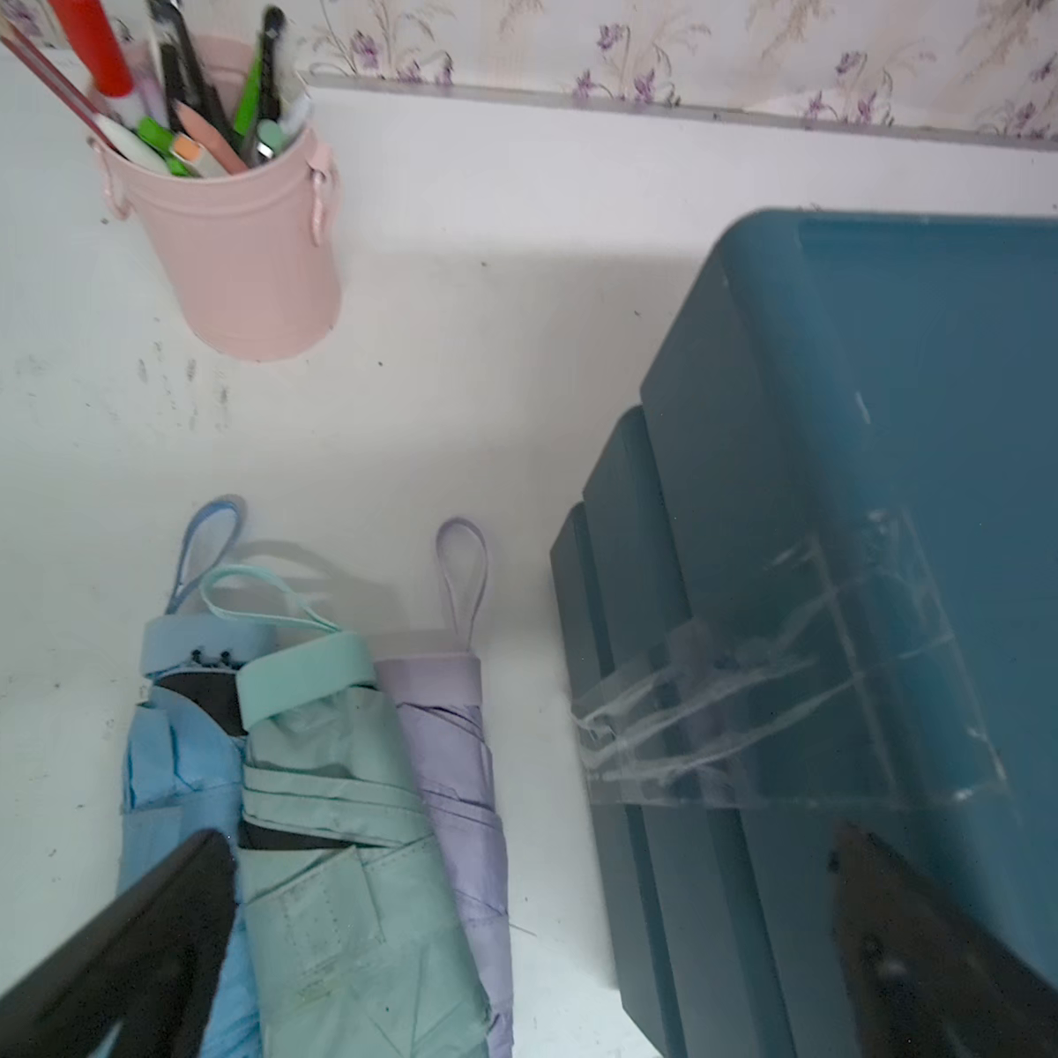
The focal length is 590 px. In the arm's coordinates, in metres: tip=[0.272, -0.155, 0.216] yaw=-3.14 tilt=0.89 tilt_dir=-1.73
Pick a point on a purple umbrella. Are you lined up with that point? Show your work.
Purple umbrella: pixel (456, 779)
Where the gripper would land if it went straight down: (458, 819)
Error right in the picture ≈ -0.002 m
Error up in the picture ≈ 0.015 m
Picture right, in the arm's axes = (cos(yaw), sin(yaw)) = (cos(-3.14), sin(-3.14)) = (-1.000, -0.002)
Picture up, in the arm's axes = (-sin(yaw), cos(yaw)) = (0.002, -1.000)
Move = error right × picture right + error up × picture up = -0.002 × (-1.000, -0.002) + 0.015 × (0.002, -1.000) = (0.002, -0.015) m
Target = tip + move = (0.272, -0.155) + (0.002, -0.015) = (0.274, -0.170) m
Distance to move = √(0.002² + (-0.015)²) = 0.015 m
Lined up (within 0.02 m)? 0.015 < 0.02, so yes
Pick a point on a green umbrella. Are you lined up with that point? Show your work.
Green umbrella: pixel (336, 823)
Where the gripper would land if it went straight down: (458, 819)
Error right in the picture ≈ -0.048 m
Error up in the picture ≈ 0.000 m
Picture right, in the arm's axes = (cos(yaw), sin(yaw)) = (cos(-3.14), sin(-3.14)) = (-1.000, -0.002)
Picture up, in the arm's axes = (-sin(yaw), cos(yaw)) = (0.002, -1.000)
Move = error right × picture right + error up × picture up = -0.048 × (-1.000, -0.002) + 0.000 × (0.002, -1.000) = (0.048, 0.000) m
Target = tip + move = (0.272, -0.155) + (0.048, 0.000) = (0.320, -0.155) m
Distance to move = √(0.048² + 0.000²) = 0.048 m
Lined up (within 0.02 m)? 0.048 ≥ 0.02, so no
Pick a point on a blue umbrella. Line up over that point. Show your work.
Blue umbrella: pixel (171, 779)
Where the gripper would land if it went straight down: (458, 819)
Error right in the picture ≈ -0.114 m
Error up in the picture ≈ 0.014 m
Picture right, in the arm's axes = (cos(yaw), sin(yaw)) = (cos(-3.14), sin(-3.14)) = (-1.000, -0.002)
Picture up, in the arm's axes = (-sin(yaw), cos(yaw)) = (0.002, -1.000)
Move = error right × picture right + error up × picture up = -0.114 × (-1.000, -0.002) + 0.014 × (0.002, -1.000) = (0.114, -0.014) m
Target = tip + move = (0.272, -0.155) + (0.114, -0.014) = (0.386, -0.169) m
Distance to move = √(0.114² + (-0.014)²) = 0.115 m
Lined up before moving (within 0.02 m)? 0.115 ≥ 0.02, so no
